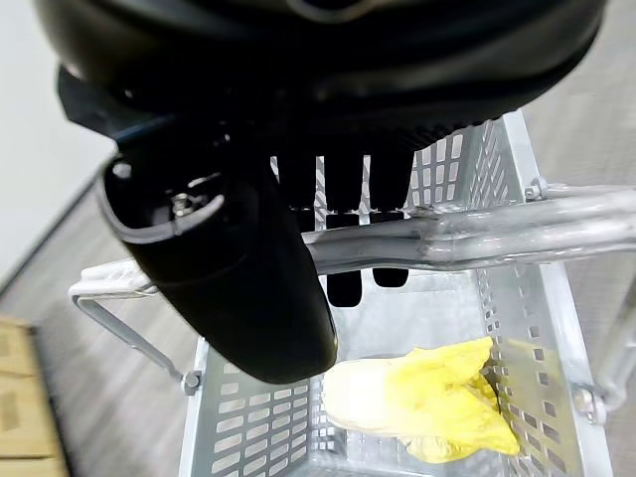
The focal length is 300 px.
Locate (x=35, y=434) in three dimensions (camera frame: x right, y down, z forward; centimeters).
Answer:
(-95.6, 63.2, 100.1)

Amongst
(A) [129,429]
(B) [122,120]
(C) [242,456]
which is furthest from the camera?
(A) [129,429]

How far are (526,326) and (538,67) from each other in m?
0.197

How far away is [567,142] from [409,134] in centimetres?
85.8

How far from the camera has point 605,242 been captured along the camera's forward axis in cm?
8.5

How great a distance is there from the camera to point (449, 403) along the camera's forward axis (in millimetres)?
268

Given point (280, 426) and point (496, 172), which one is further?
point (280, 426)

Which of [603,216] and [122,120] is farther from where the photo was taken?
[603,216]

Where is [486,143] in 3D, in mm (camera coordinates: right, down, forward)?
(133, -83, 237)

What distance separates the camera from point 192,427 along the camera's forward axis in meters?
0.236

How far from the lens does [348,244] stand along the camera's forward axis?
0.322 ft

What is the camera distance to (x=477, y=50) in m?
0.044

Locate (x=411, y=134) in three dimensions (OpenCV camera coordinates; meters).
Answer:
(0.020, -0.024, 0.064)

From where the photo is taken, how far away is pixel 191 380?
239 mm

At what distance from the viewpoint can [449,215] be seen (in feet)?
0.300

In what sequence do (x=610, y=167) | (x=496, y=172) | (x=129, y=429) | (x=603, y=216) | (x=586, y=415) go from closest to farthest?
1. (x=603, y=216)
2. (x=586, y=415)
3. (x=496, y=172)
4. (x=610, y=167)
5. (x=129, y=429)

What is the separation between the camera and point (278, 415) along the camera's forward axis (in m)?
0.312

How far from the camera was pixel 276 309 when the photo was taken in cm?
7.3

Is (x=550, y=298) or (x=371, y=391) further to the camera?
(x=371, y=391)

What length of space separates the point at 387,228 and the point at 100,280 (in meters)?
0.171

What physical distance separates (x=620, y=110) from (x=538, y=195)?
2.588 ft

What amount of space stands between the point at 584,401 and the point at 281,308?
0.168 m

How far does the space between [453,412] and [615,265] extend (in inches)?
20.32
